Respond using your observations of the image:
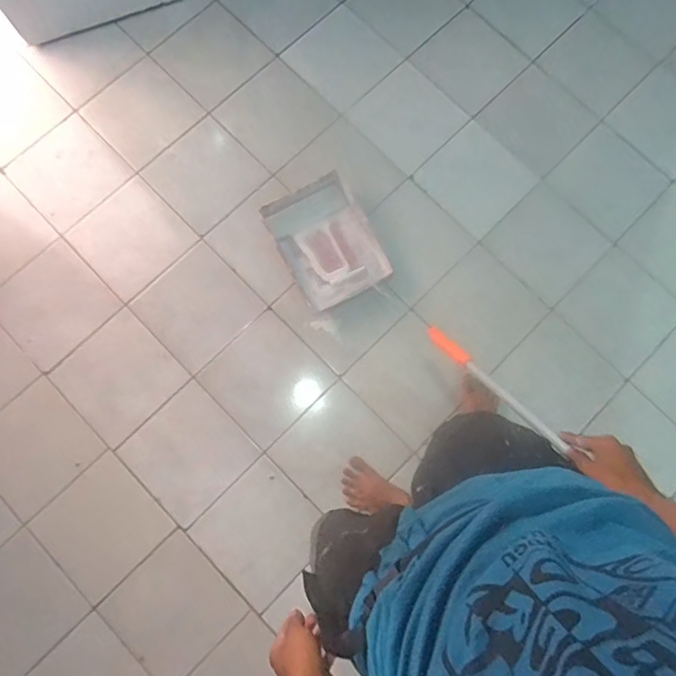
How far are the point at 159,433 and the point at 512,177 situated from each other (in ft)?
4.365

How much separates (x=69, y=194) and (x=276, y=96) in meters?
0.743

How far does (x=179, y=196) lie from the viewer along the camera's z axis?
1.573 meters

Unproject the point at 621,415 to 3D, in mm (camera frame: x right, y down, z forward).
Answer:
(869, 239, 1519)

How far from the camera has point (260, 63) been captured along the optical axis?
69.28 inches

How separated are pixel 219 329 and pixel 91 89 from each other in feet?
3.043

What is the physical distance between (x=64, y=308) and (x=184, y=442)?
1.779 feet

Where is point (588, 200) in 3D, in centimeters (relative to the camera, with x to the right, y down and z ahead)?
(87.2, -48.0, 172.4)

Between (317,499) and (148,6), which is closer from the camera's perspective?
(317,499)

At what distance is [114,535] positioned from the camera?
137.2 cm

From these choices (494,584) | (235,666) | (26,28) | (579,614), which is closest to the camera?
(579,614)

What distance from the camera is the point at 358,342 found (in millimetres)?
1467

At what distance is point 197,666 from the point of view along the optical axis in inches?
52.51

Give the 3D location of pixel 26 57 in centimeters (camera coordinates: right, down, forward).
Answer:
(-104.1, -93.8, 165.7)

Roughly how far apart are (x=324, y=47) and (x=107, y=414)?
4.539 ft

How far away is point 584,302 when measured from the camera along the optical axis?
59.59 inches

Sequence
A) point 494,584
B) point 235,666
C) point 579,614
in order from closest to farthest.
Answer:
point 579,614
point 494,584
point 235,666

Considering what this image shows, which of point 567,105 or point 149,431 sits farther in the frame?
point 567,105

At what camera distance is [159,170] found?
1593mm

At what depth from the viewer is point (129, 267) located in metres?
1.515

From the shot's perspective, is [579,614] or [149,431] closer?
[579,614]

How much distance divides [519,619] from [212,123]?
1676 mm

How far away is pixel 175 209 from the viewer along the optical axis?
1.563 meters
